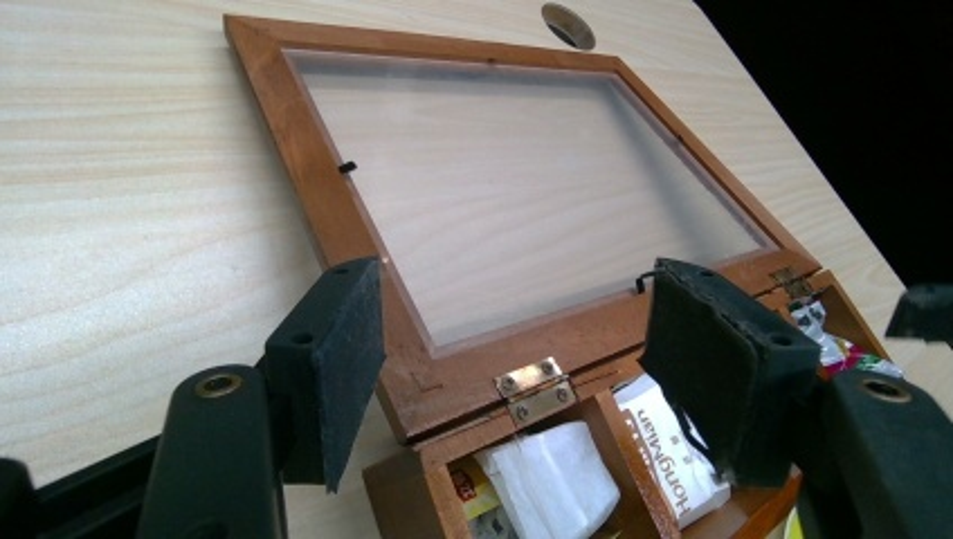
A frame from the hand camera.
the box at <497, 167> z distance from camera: 260 mm
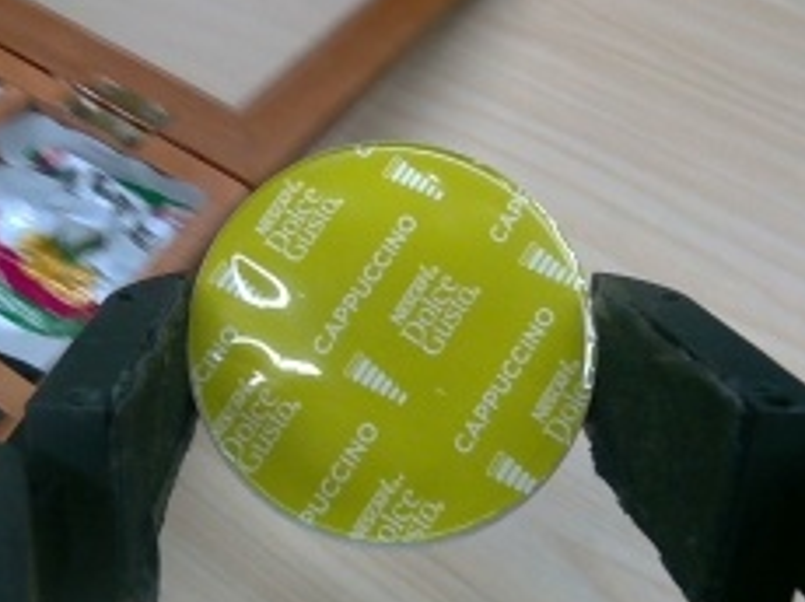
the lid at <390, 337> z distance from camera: 88 mm
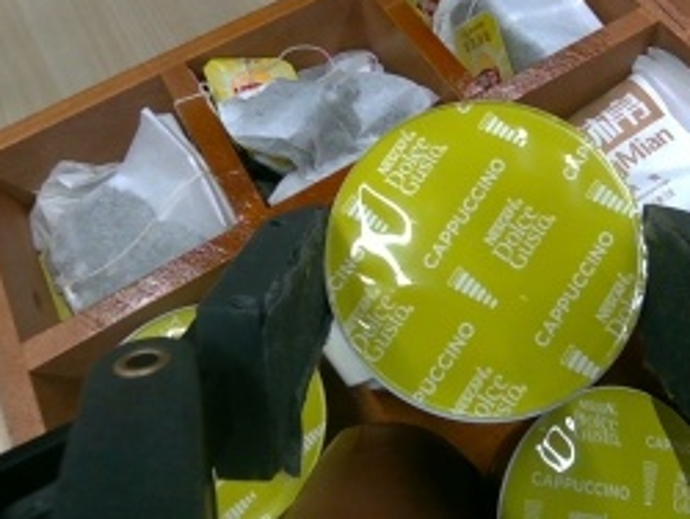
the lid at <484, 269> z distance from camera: 85 mm
